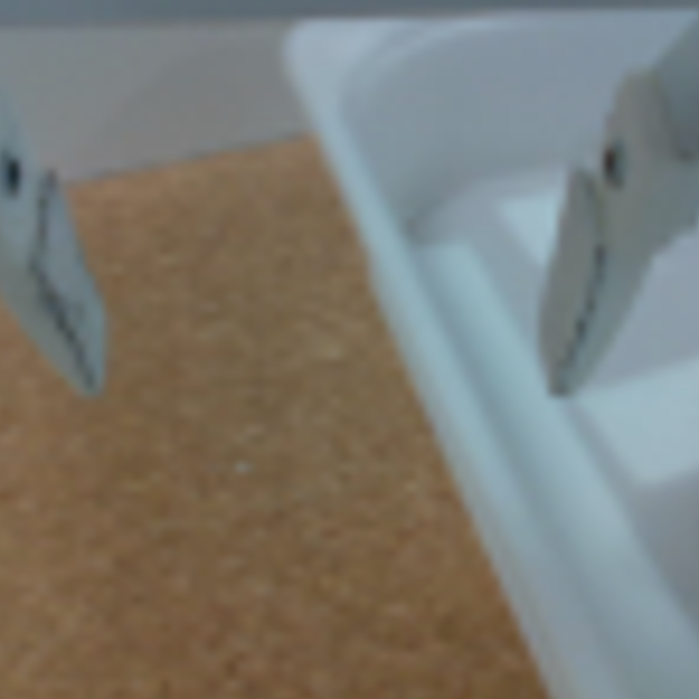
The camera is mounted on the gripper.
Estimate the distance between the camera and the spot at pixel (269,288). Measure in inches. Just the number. 18.7
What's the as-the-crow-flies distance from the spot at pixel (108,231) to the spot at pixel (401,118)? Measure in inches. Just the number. 6.3
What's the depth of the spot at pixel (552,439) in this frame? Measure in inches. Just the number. 16.0
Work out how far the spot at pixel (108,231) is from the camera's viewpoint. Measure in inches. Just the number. 20.0
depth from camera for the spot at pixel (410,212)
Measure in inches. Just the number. 19.7
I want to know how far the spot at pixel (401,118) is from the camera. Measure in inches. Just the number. 18.2
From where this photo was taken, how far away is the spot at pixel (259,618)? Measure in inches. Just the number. 14.2
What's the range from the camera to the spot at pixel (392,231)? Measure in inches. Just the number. 13.6
